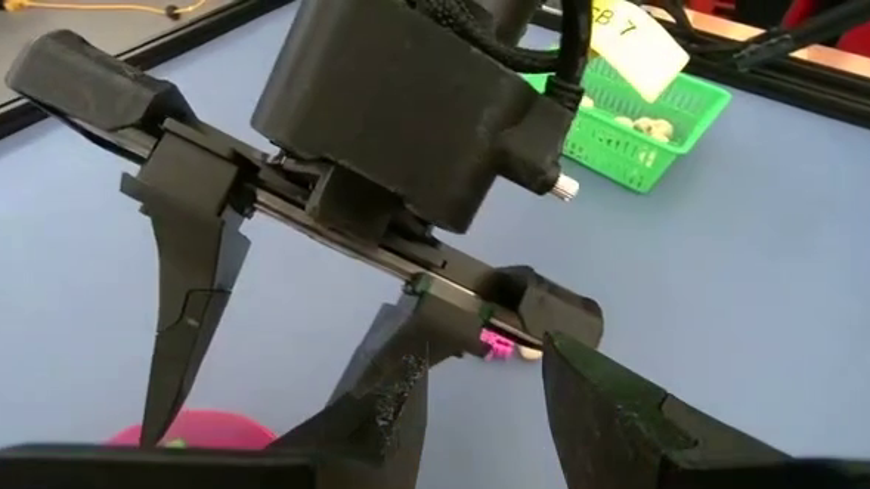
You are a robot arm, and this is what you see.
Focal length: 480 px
In the photo, the green tray at (618, 149) is found to the right of the gripper.
Projected onto the approach axis, the distance from the fingertips to the green tray at (618, 149) comes to 29 cm.
